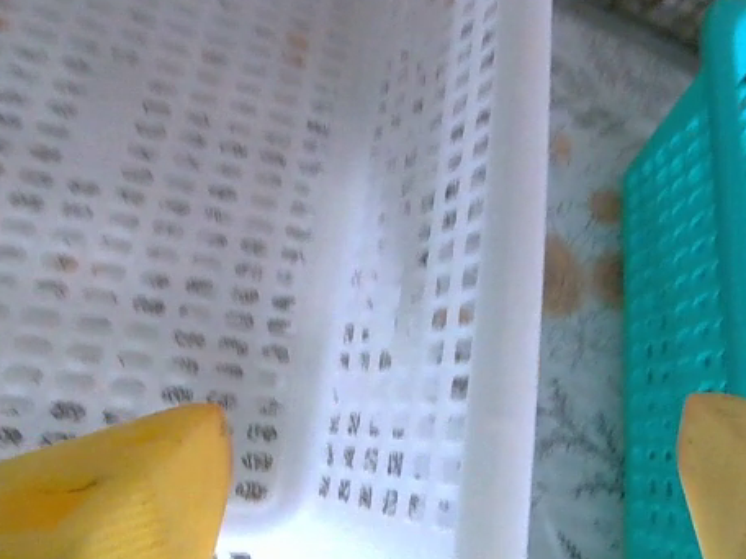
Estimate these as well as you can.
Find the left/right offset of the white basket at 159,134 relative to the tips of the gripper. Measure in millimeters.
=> left by 111 millimeters
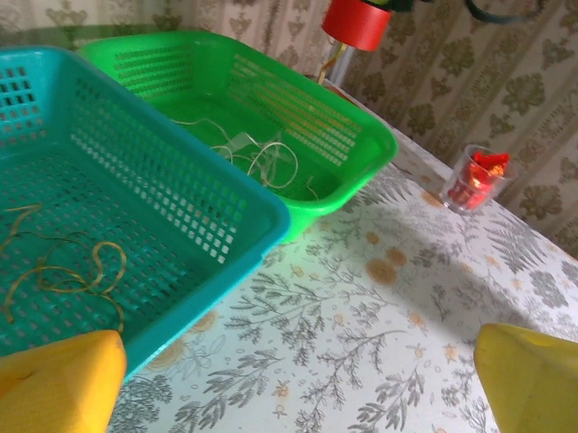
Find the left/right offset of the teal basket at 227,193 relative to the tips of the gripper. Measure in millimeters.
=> left by 62 millimeters
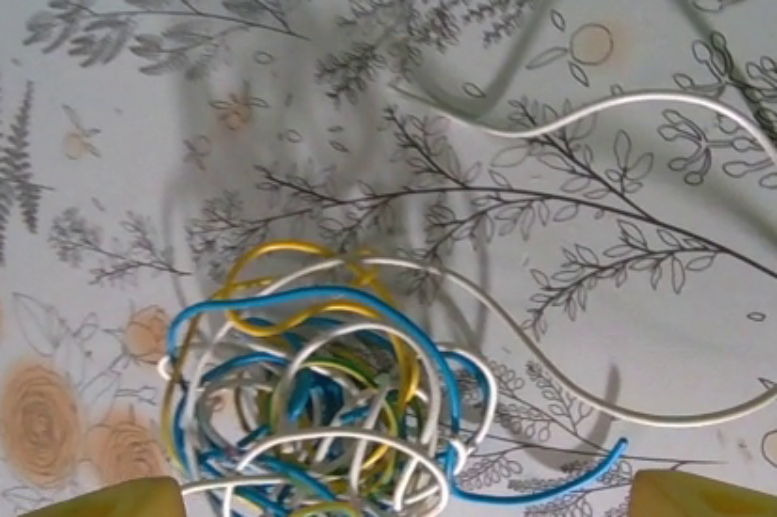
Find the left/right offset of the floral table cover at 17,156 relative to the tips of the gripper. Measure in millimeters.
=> left by 125 millimeters
